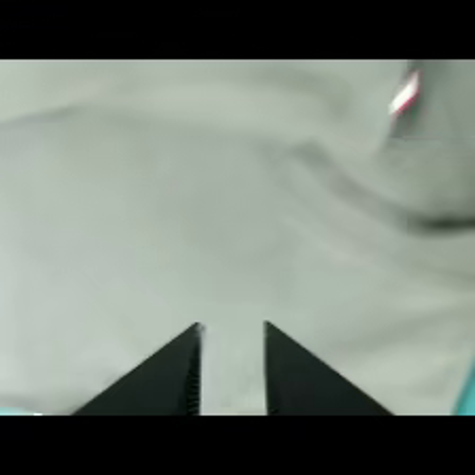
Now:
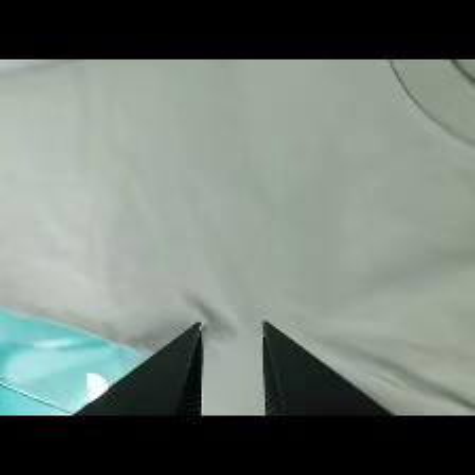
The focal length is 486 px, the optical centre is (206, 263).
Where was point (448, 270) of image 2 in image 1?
[351, 357]
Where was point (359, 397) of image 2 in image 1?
on the gripper
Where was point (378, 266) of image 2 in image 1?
hidden
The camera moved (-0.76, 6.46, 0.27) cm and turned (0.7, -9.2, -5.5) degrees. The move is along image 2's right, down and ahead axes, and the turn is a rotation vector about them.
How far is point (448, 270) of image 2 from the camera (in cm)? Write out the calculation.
Match in image 1: (351, 357)
Lens distortion: small
With the camera's turn undone = (351, 357) rotated by (-0.7, 9.2, 5.5) degrees = (431, 388)
Parallax in y = 388 − 270 = 118 px
Pixels from centre = 388 − 263 = 125 px
Depth = (focal length × move down − pixels from centre × move ahead) ÷ parallax = (486 × 6.46 − 125 × 0.27) ÷ 118 = (3139.56 − 33.75) ÷ 118 = 3105.81 ÷ 118 = 26.3 cm
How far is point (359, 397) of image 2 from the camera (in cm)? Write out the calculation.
Match in image 1: it moves with the camera, so can't triangulate
Estimated depth ≈ 10.9 cm
